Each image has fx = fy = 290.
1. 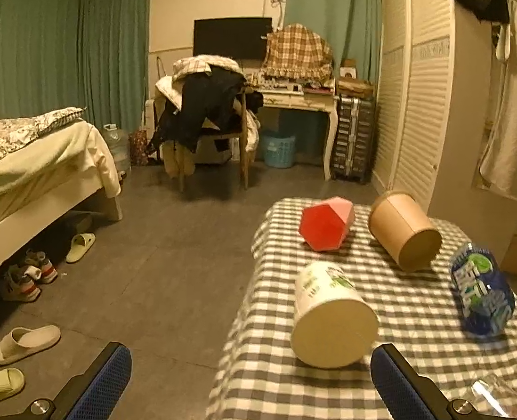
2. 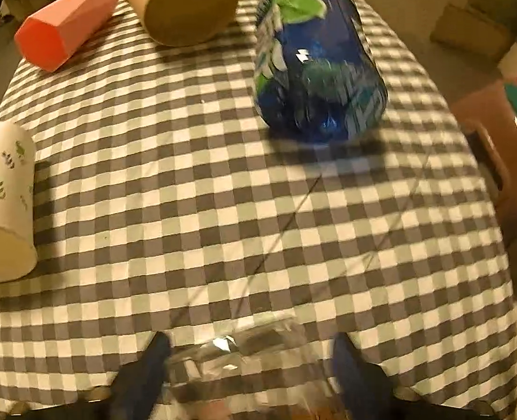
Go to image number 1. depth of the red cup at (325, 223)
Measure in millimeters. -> Around 374 millimetres.
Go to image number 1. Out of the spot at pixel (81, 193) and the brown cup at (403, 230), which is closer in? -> That would be the brown cup at (403, 230).
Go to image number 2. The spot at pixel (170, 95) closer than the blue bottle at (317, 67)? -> no
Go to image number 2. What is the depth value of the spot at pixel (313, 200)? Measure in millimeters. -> 155 millimetres or so.
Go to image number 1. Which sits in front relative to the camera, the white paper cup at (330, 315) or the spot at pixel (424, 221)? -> The white paper cup at (330, 315) is closest.
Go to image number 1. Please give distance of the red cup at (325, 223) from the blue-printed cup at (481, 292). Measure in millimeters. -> Around 214 millimetres, point to point.
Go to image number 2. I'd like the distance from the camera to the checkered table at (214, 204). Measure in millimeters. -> 152 millimetres.
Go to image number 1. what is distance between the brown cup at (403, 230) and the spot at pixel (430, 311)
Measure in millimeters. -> ~107 millimetres
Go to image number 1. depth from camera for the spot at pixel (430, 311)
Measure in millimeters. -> 279 millimetres.
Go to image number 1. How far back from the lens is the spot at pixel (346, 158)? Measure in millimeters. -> Close to 2320 millimetres.
